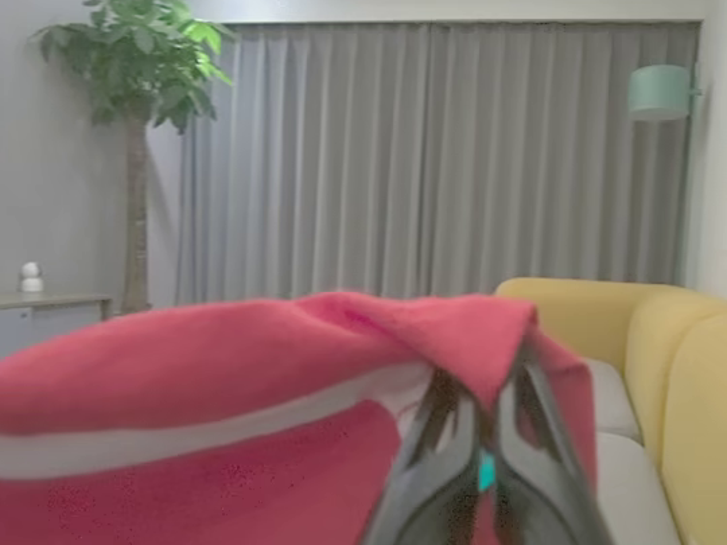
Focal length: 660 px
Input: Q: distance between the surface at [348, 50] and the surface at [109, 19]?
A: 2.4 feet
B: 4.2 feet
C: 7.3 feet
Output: B
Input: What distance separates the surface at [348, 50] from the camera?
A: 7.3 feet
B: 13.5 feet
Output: B
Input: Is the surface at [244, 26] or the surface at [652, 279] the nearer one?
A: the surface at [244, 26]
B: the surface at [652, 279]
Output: B
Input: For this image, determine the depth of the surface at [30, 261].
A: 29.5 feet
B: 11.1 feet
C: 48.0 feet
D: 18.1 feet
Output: B
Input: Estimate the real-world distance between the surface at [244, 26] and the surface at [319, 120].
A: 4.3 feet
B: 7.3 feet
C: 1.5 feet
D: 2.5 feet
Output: D
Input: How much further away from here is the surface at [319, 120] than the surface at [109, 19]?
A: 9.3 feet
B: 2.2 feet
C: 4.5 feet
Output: B
